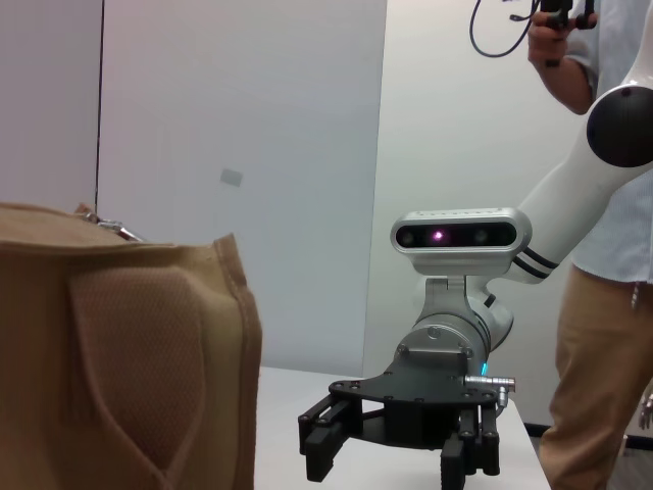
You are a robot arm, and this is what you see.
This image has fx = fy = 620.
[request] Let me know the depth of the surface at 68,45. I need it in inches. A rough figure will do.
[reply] I'd say 32 in.
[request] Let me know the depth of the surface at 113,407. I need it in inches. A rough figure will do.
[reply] I'd say 9 in.
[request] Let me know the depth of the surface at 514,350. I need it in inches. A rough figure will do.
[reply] I'd say 80 in.
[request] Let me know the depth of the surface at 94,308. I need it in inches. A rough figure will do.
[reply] I'd say 9 in.
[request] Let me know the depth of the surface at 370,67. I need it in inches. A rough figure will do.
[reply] I'd say 33 in.
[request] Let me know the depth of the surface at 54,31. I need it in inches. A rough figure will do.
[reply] I'd say 31 in.
